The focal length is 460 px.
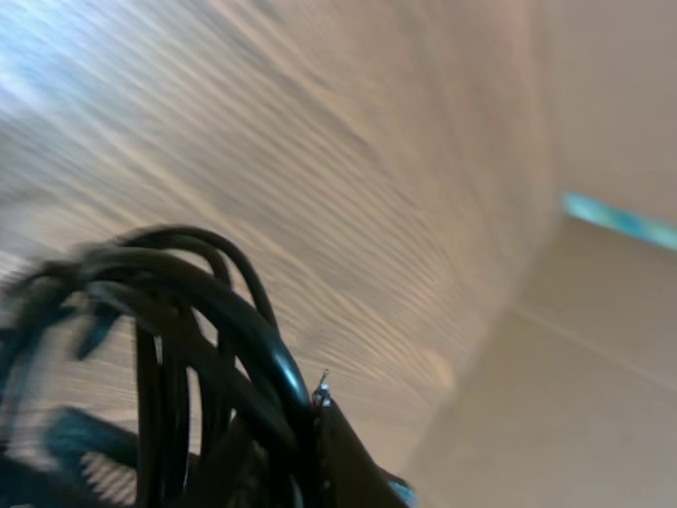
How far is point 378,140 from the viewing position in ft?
1.36

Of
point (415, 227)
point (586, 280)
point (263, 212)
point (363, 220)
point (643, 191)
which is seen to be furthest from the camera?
point (586, 280)

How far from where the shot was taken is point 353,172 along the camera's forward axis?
40.9cm

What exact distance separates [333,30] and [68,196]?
0.697 ft

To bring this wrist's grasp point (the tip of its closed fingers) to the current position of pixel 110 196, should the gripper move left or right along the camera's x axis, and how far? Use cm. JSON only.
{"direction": "left", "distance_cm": 12.2}

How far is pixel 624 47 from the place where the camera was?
521mm

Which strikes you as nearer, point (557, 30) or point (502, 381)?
point (557, 30)

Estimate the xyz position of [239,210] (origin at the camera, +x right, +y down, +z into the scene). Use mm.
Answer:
(-73, -31, 329)

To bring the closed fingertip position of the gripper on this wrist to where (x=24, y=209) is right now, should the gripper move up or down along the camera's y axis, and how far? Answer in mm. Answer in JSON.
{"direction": "up", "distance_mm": 57}

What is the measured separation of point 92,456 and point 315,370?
0.32m

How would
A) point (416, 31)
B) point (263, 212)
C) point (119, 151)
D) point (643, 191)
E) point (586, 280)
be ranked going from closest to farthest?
point (119, 151) < point (263, 212) < point (416, 31) < point (643, 191) < point (586, 280)

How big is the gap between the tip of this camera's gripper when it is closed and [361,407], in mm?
560

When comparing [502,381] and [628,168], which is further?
[502,381]

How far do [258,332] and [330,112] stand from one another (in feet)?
0.97

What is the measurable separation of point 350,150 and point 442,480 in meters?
0.73

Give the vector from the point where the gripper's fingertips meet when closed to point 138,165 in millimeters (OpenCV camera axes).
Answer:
(-108, -86, 164)

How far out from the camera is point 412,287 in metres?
0.59

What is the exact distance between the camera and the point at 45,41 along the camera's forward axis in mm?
201

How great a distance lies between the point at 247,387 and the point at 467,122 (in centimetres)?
49.1

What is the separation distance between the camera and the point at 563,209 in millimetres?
923

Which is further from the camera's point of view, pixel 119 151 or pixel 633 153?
pixel 633 153

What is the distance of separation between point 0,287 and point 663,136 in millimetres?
721

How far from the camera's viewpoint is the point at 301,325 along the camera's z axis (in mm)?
444

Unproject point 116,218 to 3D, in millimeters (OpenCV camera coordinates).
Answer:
(-132, -21, 262)

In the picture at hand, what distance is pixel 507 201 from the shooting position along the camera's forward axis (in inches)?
27.47

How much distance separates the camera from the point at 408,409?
29.84 inches

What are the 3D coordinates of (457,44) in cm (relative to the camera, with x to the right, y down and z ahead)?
(11.2, -19.9, 44.5)
